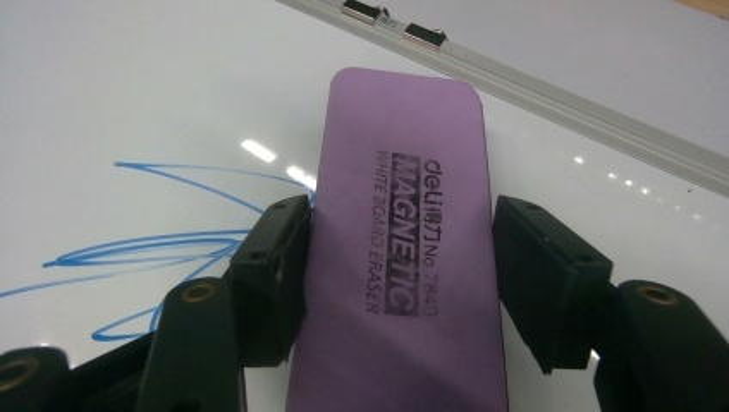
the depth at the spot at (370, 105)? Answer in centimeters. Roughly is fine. 11 centimeters
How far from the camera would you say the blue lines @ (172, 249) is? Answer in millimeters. 130 millimeters
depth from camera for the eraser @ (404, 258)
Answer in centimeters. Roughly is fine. 9 centimeters
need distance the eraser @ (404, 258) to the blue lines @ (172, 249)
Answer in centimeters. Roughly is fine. 9 centimeters
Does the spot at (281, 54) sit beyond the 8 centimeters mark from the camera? yes
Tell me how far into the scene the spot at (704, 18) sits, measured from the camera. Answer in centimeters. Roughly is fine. 20 centimeters
